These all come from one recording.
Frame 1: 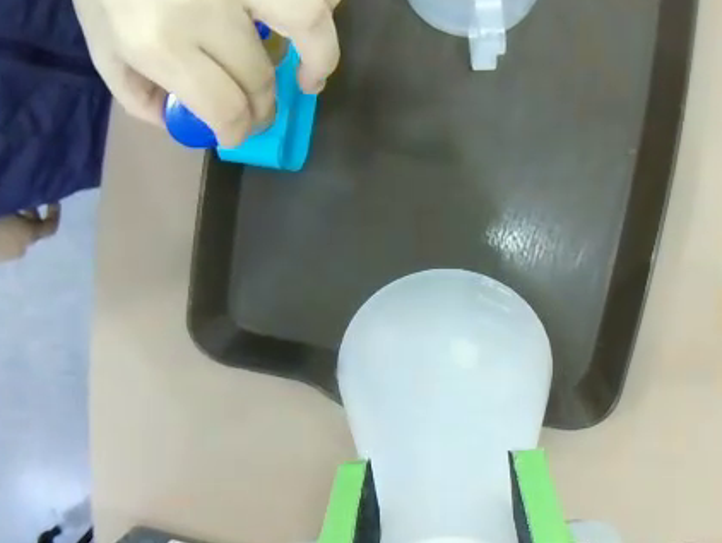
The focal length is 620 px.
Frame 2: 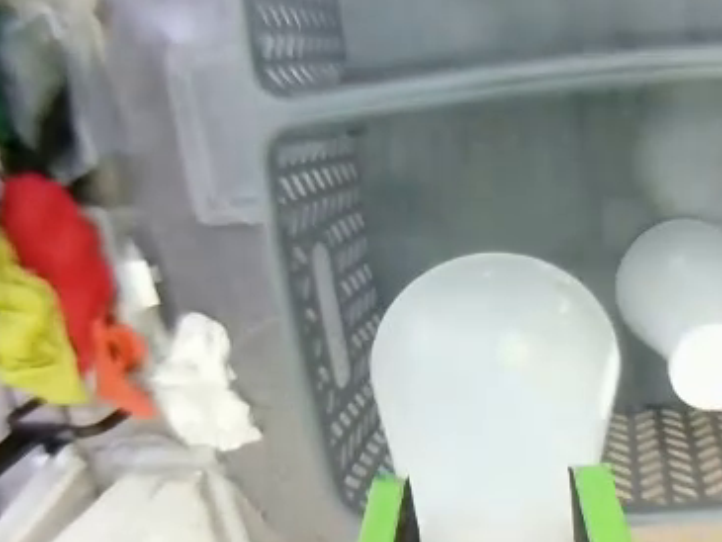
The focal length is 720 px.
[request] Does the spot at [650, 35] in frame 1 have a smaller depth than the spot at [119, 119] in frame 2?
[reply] yes
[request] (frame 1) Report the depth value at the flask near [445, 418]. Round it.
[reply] 0.16 m
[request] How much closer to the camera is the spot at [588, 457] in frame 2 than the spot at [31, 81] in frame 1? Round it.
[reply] 0.27 m
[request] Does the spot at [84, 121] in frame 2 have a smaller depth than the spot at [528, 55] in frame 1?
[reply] no
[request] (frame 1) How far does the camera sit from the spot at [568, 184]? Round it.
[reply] 0.38 m
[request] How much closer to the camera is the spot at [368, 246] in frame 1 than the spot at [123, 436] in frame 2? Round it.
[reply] 1.33 m
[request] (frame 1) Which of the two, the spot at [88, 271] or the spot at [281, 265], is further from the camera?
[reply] the spot at [88, 271]
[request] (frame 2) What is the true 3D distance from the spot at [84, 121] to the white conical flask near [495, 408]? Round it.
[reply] 1.43 m
